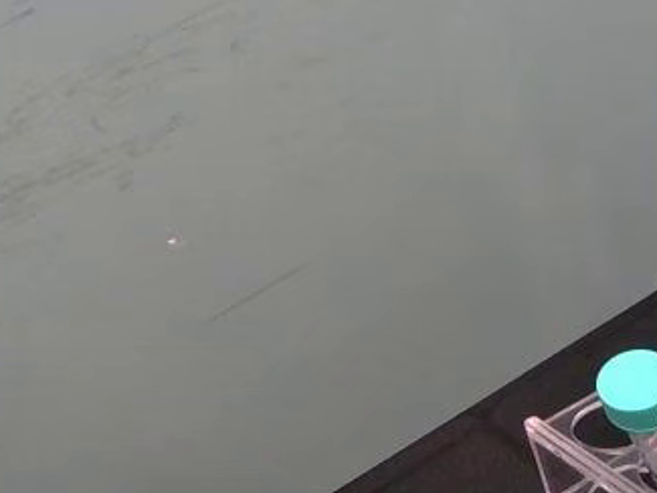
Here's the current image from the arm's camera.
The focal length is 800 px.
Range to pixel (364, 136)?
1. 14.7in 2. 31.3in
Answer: 2
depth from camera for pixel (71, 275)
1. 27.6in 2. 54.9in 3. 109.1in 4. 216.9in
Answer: 1
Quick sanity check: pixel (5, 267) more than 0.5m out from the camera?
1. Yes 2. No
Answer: 1
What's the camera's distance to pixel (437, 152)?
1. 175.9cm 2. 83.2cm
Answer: 2
